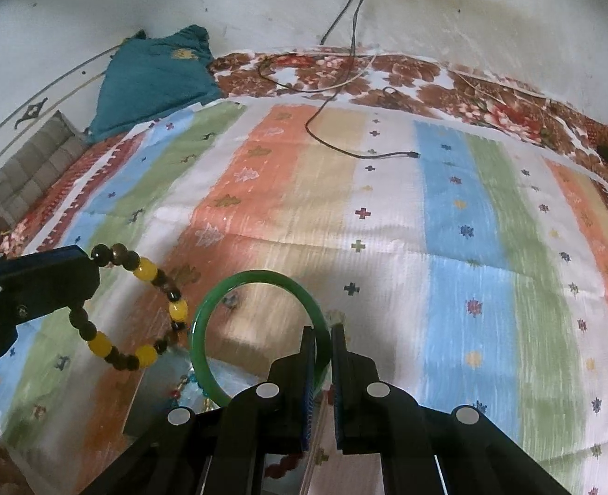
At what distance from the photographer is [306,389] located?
3.09 inches

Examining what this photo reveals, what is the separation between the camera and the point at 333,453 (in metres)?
0.189

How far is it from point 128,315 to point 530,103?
1058 mm

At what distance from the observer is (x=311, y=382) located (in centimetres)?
8.8

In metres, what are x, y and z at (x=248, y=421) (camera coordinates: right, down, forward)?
(-0.015, 0.044, 0.063)

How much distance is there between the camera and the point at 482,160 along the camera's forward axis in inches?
17.85

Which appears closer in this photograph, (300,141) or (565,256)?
(565,256)

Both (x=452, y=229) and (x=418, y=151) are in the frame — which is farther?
(x=418, y=151)

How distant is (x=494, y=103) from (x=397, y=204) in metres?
0.575

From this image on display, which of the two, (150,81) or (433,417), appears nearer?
(433,417)

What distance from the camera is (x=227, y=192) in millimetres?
408

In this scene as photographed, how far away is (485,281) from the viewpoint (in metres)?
0.282

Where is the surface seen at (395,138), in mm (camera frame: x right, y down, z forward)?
(167, -207, 491)

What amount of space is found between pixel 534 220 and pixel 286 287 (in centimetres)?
44.0

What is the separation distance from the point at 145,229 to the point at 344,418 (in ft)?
1.290

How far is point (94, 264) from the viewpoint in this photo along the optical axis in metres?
0.094

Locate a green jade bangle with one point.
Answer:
(254, 284)

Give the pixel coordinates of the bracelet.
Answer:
[143,307]

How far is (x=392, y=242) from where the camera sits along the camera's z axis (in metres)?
0.326
